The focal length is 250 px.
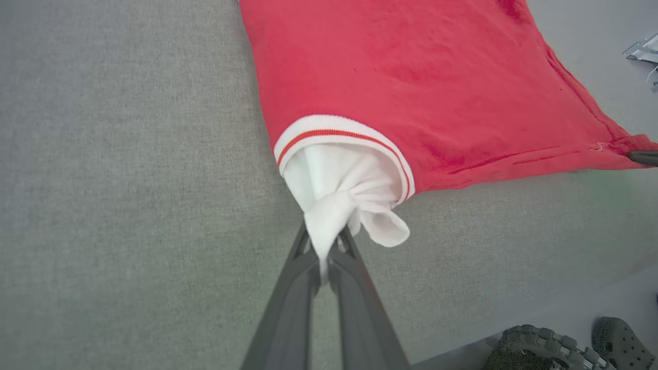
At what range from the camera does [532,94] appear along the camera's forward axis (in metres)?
0.249

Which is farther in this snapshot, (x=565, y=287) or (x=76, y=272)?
(x=565, y=287)

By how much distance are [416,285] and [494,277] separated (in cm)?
7.0

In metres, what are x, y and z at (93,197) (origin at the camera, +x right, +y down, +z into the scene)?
(-0.141, 0.013, 0.148)

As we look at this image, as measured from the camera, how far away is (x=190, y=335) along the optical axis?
14.3 centimetres

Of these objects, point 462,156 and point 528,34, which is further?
point 528,34

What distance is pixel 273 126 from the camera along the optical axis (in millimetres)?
157

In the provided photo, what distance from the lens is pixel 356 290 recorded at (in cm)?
6.7

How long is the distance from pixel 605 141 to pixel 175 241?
1.310 ft

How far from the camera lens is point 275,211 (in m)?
0.169

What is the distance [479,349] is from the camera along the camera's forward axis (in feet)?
0.593

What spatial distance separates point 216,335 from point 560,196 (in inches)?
12.03

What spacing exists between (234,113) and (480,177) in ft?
0.650

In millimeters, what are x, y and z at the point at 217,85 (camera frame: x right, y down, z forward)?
(-82, -68, 188)

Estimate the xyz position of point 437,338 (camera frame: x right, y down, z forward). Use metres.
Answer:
(0.077, 0.113, 0.174)

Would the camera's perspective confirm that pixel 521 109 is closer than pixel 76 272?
No

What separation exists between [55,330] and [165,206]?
0.281ft

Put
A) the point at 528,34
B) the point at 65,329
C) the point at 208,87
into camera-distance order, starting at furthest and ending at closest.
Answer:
the point at 528,34
the point at 208,87
the point at 65,329

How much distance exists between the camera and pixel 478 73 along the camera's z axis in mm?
242

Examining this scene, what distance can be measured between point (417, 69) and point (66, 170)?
265 mm

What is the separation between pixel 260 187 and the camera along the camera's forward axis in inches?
6.75

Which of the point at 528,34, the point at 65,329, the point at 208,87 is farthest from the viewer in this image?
the point at 528,34

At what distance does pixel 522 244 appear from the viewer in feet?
0.685
